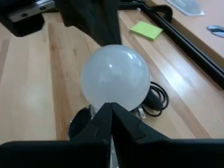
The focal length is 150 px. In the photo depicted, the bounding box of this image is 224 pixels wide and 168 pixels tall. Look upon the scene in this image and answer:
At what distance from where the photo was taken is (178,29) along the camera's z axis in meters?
0.497

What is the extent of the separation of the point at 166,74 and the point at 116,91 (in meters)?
0.244

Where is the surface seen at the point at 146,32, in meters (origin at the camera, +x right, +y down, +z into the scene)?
(0.098, -0.148, 0.441)

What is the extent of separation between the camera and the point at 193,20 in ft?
1.735

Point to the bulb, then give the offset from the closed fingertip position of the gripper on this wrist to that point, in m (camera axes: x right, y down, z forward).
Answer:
(115, 74), offset (0.000, -0.026, 0.011)

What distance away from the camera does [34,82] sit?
0.272 meters

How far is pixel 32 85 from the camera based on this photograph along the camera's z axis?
0.877ft

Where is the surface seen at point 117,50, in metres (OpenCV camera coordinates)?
(0.005, -0.028, 0.131)

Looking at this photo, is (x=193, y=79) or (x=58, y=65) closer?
(x=58, y=65)

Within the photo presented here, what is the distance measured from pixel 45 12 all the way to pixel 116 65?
1.454 feet

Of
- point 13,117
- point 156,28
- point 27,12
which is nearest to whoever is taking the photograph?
point 27,12

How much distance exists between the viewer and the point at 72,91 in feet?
0.890

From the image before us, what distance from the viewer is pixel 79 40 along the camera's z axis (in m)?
0.380

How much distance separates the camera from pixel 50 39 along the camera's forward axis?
0.368 metres

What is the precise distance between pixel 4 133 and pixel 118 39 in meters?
0.202

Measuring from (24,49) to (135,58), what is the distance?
0.994 ft

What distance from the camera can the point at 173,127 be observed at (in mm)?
252

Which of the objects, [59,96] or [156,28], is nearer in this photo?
[59,96]
